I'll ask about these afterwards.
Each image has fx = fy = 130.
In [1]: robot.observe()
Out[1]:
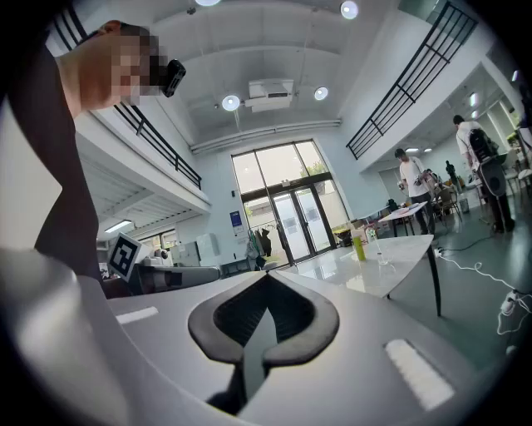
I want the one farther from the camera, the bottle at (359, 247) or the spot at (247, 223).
The spot at (247, 223).
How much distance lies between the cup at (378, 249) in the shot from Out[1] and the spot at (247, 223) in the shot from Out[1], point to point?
3.20 meters.
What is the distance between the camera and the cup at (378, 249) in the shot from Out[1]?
0.79 meters.
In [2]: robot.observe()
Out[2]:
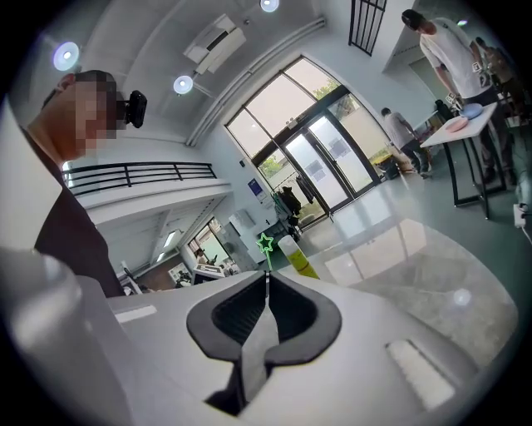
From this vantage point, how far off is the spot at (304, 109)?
2.79 meters.
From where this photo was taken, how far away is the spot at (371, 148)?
2.43 meters.
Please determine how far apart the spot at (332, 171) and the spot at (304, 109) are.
1.86 meters.
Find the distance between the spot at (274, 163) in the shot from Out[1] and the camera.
4.45 meters.
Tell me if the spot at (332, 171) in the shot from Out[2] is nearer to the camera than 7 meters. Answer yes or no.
Yes.
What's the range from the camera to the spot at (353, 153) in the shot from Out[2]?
2.66 meters.
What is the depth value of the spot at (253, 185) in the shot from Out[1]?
4.18 meters.
